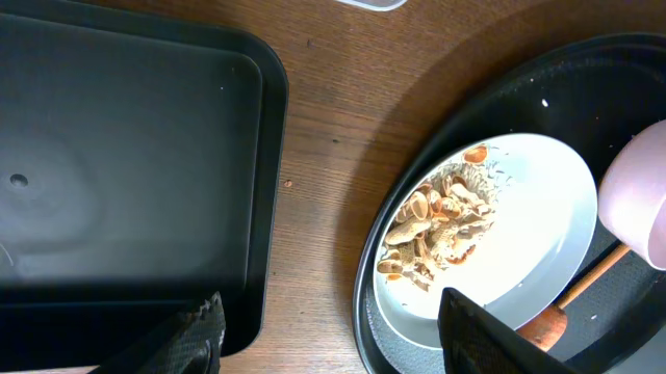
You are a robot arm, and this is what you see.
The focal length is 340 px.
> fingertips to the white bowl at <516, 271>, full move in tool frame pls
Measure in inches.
6.3 in to the right, 4.8 in down, 6.3 in forward
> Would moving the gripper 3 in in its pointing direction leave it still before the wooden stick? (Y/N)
Y
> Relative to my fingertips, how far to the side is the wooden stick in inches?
9.0 in to the right
